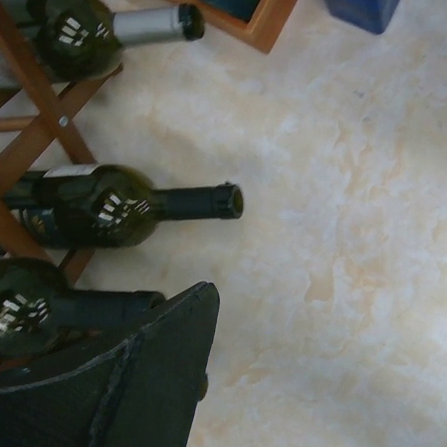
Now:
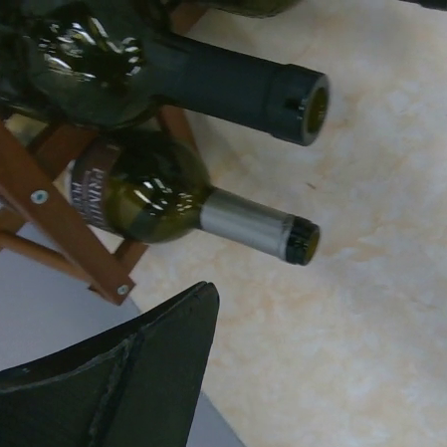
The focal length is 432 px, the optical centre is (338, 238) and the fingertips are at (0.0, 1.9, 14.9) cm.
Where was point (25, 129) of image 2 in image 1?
out of view
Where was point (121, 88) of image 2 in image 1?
[38, 329]
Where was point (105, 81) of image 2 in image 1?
[29, 327]
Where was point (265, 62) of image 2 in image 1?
[122, 294]
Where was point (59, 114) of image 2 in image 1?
[1, 357]
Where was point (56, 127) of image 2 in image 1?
[0, 362]
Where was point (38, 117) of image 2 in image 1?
out of view
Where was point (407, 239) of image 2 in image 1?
[282, 356]
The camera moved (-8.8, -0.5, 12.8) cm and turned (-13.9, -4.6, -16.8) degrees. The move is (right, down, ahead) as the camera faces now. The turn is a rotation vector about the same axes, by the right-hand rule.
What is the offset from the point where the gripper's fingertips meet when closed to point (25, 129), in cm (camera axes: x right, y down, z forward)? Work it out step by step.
Same point in image 1: out of view, so can't triangulate
Depth ≈ 22.1 cm
Right of the camera ≈ -16.3 cm
Down from the camera ≈ -5.7 cm
From the fingertips = (right, down, depth) − fingertips = (-16.3, -5.7, 22.1) − (0.0, 1.9, 14.9) = (-16.3, -7.6, 7.2) cm
Between the fingers? no
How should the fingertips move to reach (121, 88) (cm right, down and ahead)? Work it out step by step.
Same point in image 1: (38, 329)
Lens distortion: small
With the camera's turn undone = (38, 329) rotated by (13.9, 4.6, 16.8) degrees = (88, 142)
Disparity in y = 142 − 88 = 54 px
Pixels from centre = 142 − 238 = -96 px
Depth = (focal length × move down − pixels from centre × move ahead) / disparity = (432 × (-0.5) − (-96) × 12.8) / 54 = (-216 − (-1228.8)) / 54 = 1012.8 / 54 = 18.8 cm
Right of the camera ≈ -9.6 cm
Down from the camera ≈ -6.6 cm
From the fingertips = (right, down, depth) − fingertips = (-9.6, -6.6, 18.8) − (0.0, 1.9, 14.9) = (-9.6, -8.5, 3.9) cm
Between the fingers? no
